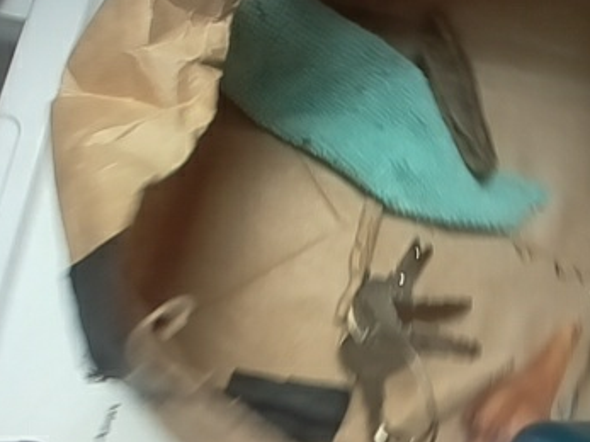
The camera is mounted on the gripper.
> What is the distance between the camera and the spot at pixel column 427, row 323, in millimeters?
approximately 222 mm
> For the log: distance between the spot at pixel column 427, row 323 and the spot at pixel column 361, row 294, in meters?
approximately 0.029 m
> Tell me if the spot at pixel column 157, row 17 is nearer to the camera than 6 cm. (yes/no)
no
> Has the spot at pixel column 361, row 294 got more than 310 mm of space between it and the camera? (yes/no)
no
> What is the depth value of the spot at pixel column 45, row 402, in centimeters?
approximately 21.9 cm
